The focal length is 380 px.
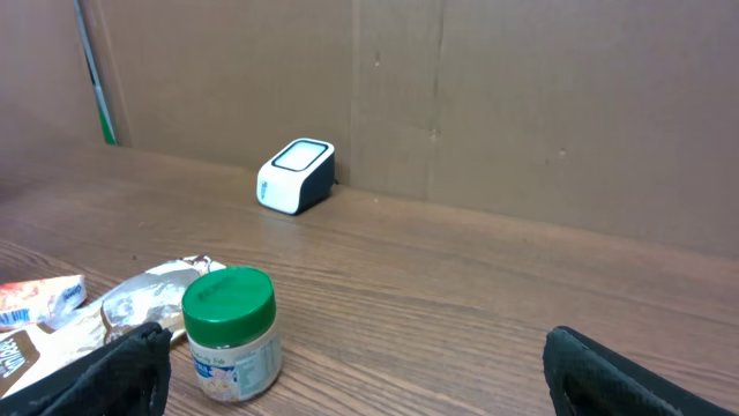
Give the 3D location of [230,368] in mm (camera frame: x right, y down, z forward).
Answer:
(-97, 115, 266)

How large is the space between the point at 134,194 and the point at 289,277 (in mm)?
390

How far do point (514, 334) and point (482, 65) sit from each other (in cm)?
37.5

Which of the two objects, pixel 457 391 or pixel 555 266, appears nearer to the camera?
pixel 457 391

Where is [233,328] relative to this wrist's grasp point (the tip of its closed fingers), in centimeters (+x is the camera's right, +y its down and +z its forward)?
(-9.0, 4.9, 16.0)

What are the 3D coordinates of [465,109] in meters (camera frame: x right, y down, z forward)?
(0.152, -0.148, 0.571)

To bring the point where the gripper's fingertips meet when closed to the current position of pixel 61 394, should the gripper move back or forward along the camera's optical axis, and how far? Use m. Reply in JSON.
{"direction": "back", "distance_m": 0.033}

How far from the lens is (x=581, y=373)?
7.9 cm

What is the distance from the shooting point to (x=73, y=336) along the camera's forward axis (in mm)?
295

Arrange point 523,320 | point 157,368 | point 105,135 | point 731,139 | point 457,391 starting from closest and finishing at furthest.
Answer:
point 157,368 → point 457,391 → point 523,320 → point 731,139 → point 105,135

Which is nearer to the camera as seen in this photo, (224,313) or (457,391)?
(224,313)

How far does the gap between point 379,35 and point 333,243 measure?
33.3 centimetres

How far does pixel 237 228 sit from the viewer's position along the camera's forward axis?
54.3 cm

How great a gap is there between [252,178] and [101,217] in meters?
0.255

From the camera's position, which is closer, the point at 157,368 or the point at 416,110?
the point at 157,368

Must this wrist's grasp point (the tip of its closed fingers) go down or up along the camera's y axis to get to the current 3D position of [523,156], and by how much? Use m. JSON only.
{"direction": "up", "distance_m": 0.110}

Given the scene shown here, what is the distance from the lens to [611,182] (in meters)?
0.527

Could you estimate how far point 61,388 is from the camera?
0.062m

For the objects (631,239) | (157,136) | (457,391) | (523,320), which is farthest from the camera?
(157,136)

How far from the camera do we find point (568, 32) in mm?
484

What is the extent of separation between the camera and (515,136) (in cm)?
55.7

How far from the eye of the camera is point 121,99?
0.922m

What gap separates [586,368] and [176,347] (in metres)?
0.352

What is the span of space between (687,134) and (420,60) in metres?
0.365

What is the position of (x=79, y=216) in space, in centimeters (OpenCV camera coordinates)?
(-43.9, 1.6, 56.7)

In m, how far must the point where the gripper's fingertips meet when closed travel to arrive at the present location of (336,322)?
0.287

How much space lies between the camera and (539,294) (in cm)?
41.9
